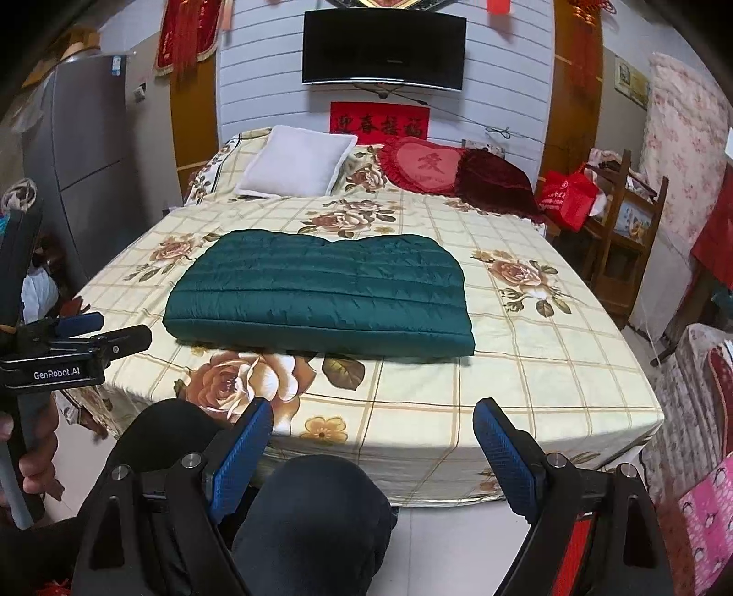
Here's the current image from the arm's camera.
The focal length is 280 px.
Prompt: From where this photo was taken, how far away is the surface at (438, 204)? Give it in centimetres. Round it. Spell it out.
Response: ninety-five centimetres

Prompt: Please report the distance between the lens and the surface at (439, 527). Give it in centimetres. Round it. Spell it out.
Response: fifty-two centimetres

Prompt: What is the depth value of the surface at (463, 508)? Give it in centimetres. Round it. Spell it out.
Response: fifty-five centimetres

